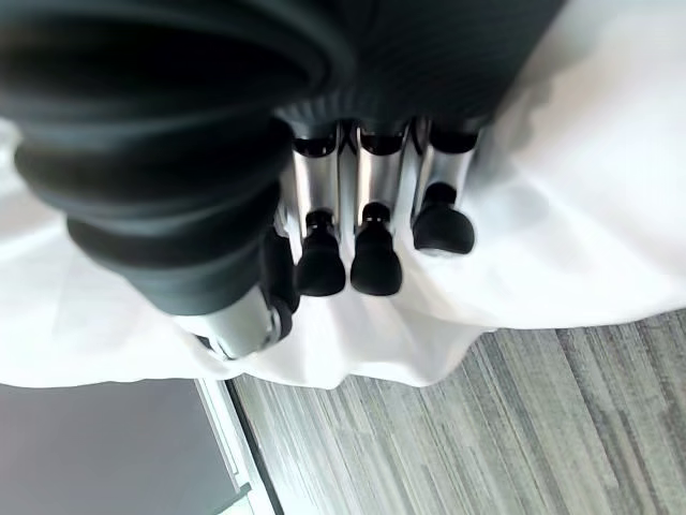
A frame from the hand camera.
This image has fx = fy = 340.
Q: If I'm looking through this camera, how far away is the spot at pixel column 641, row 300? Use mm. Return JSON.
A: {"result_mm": 122}
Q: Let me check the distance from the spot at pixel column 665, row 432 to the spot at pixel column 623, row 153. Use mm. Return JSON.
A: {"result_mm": 545}
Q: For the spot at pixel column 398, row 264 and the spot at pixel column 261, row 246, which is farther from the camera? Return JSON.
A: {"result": "spot at pixel column 398, row 264"}
